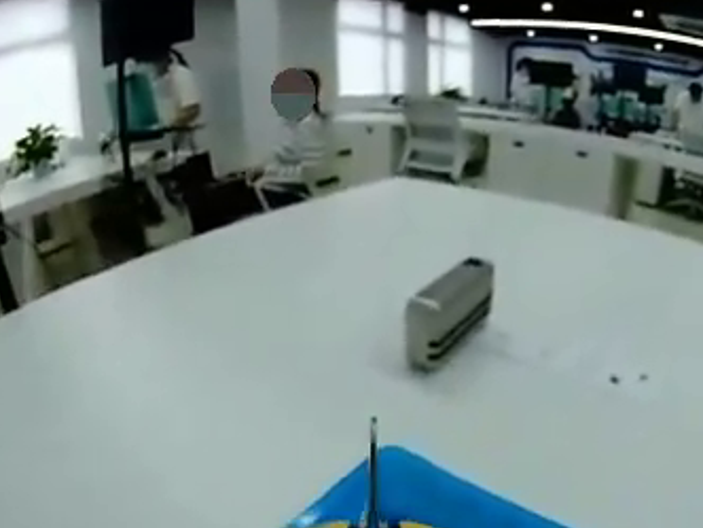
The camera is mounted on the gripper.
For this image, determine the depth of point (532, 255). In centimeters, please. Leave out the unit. 62.1
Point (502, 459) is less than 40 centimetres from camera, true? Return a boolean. true
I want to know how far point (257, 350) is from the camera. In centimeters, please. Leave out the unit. 41.9
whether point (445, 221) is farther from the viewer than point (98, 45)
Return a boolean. false
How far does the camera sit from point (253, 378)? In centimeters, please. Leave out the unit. 37.8
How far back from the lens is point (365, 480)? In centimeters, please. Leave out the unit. 21.4
